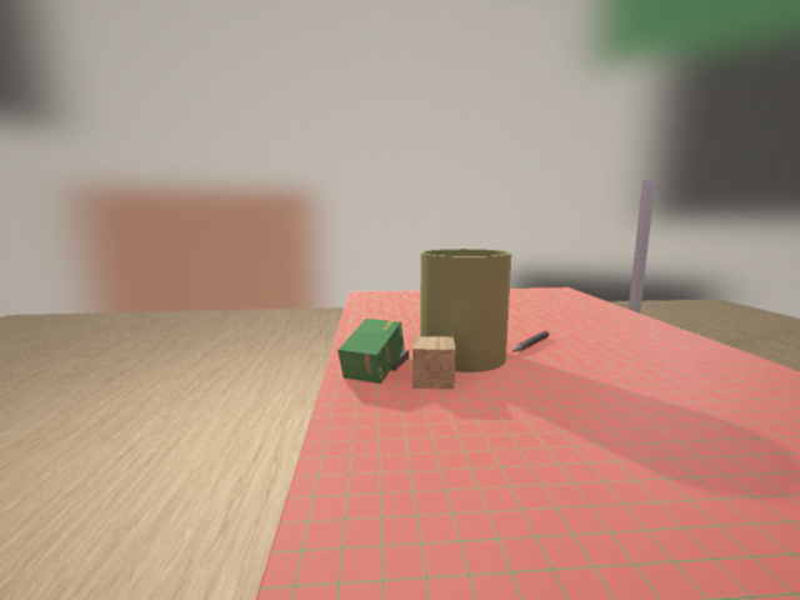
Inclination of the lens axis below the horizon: 12 degrees
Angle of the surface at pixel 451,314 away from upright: 0 degrees
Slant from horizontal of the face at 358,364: 74 degrees
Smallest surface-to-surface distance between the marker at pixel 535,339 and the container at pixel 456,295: 1.0 centimetres
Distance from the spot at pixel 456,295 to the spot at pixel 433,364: 9.0 centimetres
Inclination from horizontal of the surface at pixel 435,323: 90 degrees
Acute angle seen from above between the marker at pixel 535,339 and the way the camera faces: 43 degrees
